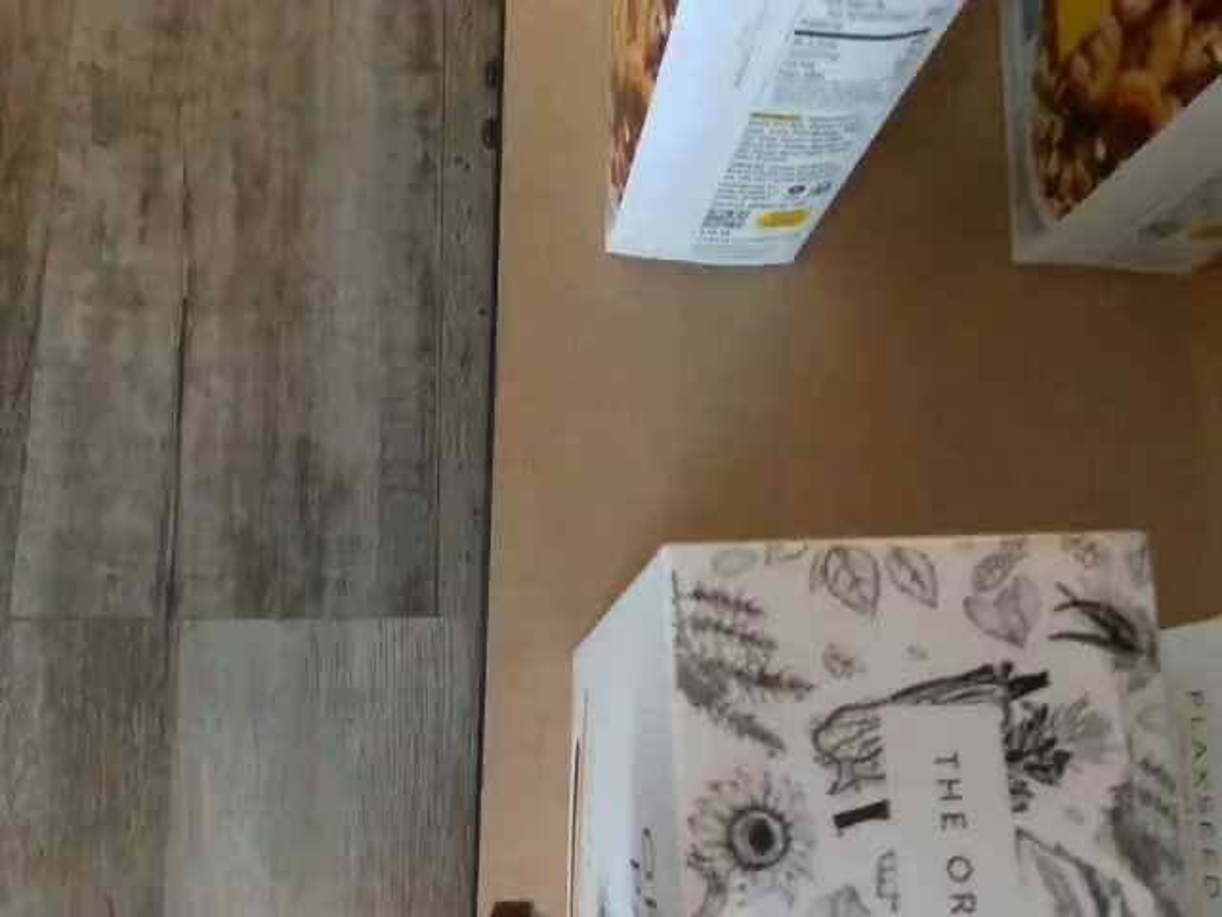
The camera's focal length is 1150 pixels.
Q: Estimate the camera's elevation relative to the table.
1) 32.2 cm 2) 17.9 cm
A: 1
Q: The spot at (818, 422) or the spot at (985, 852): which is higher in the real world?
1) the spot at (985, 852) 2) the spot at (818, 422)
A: 1
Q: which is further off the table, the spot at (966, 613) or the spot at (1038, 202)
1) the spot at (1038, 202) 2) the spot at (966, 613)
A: 2
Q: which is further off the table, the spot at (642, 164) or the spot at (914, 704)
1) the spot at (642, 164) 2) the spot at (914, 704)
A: 2
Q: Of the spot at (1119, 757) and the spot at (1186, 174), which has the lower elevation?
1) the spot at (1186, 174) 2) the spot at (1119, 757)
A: 1
